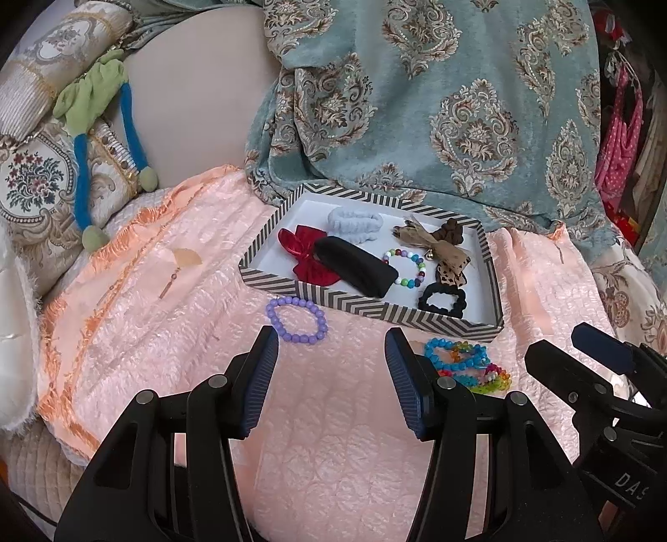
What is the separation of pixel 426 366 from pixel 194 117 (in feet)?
2.307

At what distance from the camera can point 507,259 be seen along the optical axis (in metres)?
0.336

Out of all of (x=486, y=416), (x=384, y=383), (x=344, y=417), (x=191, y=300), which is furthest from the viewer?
(x=191, y=300)

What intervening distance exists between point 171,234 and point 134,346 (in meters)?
0.241

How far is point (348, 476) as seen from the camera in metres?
0.169

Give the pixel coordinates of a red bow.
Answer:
(306, 254)

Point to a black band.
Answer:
(358, 267)

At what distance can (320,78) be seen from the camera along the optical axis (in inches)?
15.36

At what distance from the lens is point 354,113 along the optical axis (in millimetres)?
432

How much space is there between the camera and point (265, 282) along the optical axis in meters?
0.305

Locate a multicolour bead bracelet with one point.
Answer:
[406,267]

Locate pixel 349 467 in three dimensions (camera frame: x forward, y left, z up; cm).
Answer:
(17.5, -1.7, -16.7)

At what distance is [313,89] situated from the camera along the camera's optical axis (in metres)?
0.394

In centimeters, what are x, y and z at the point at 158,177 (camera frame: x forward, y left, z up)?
(61.3, 52.1, 29.0)

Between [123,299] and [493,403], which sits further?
[123,299]

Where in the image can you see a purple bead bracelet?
[297, 319]

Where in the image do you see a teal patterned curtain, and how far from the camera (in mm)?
(437, 104), 397 mm

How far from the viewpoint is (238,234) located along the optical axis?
40.5 centimetres

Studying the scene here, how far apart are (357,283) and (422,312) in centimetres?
8.9

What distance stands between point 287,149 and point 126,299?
39.1 centimetres

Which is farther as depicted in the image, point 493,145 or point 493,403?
point 493,145

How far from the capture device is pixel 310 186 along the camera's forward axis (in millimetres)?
449

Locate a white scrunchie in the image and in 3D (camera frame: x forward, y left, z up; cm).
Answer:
(354, 223), at (35.4, -3.4, 6.9)
